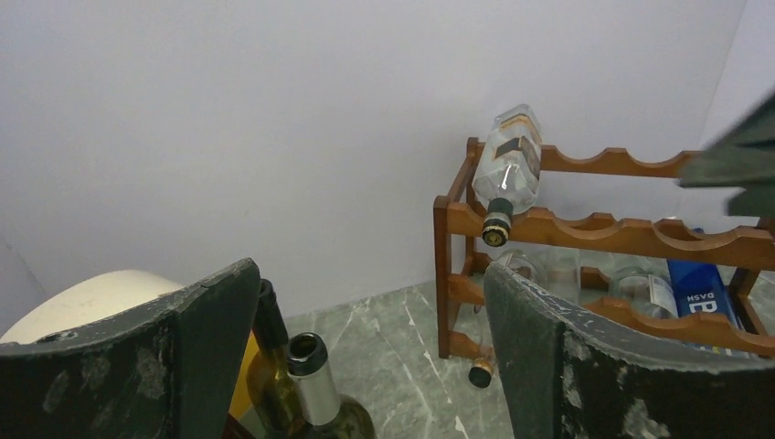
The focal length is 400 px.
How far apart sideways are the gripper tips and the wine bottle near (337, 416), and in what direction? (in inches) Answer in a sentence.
The lateral move that lines the hand up with the wine bottle near (337, 416) is 1.2 inches left.

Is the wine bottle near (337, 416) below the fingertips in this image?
Yes.

